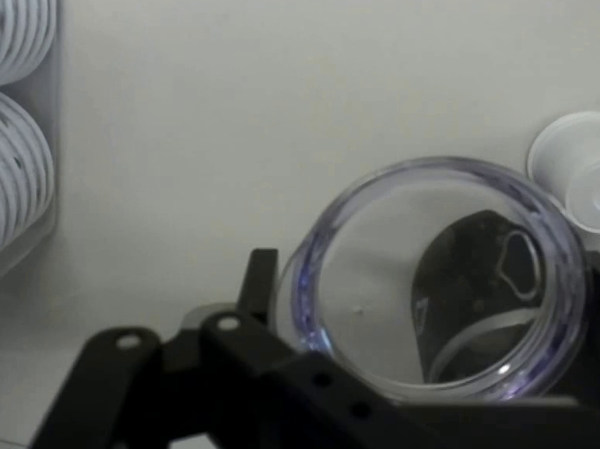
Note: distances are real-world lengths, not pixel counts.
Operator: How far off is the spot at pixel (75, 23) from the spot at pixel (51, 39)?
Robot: 1.4 centimetres
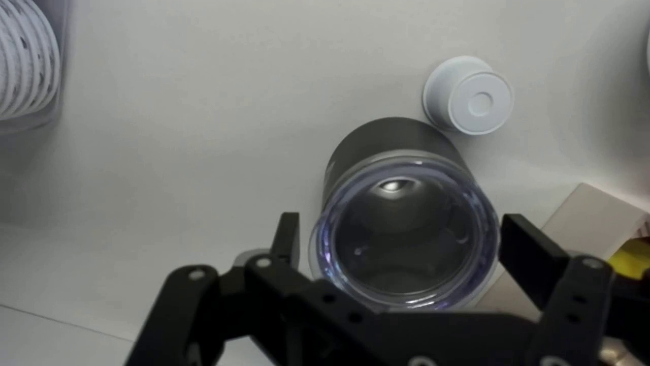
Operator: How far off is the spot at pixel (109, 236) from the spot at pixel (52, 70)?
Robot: 13.0 centimetres
